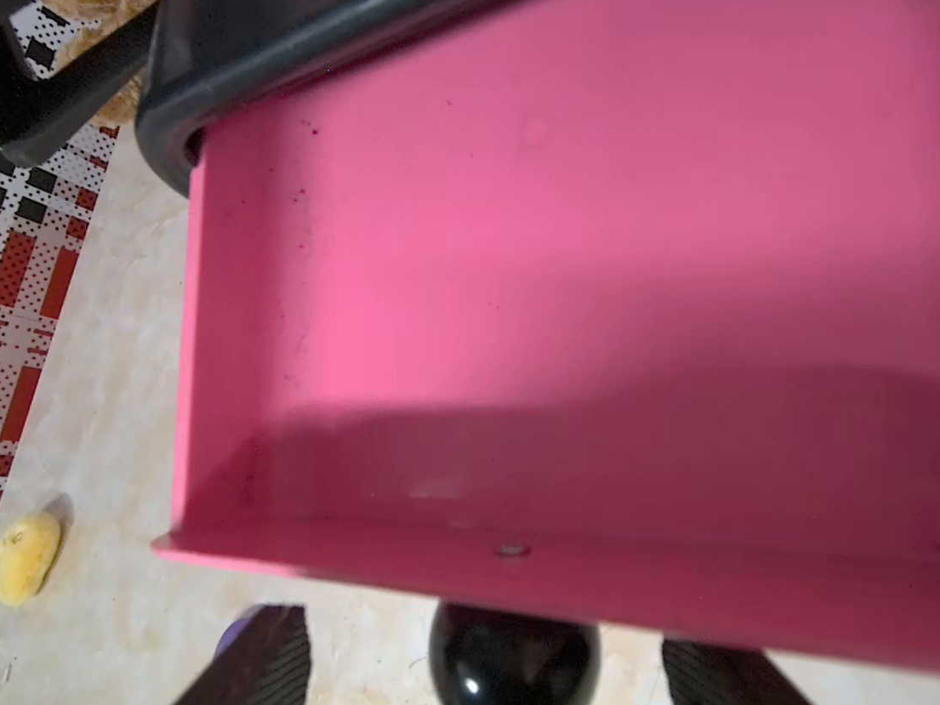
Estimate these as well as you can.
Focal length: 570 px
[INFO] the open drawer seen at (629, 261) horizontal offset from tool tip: Right by 2.9 centimeters
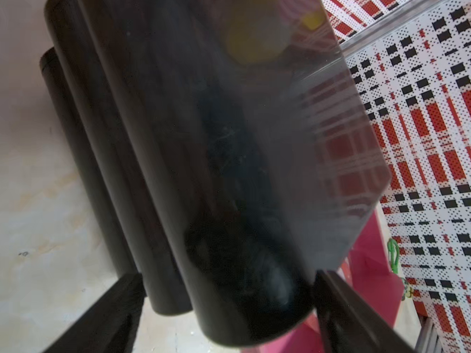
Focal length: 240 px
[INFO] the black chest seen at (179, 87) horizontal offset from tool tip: Left by 1.9 centimeters
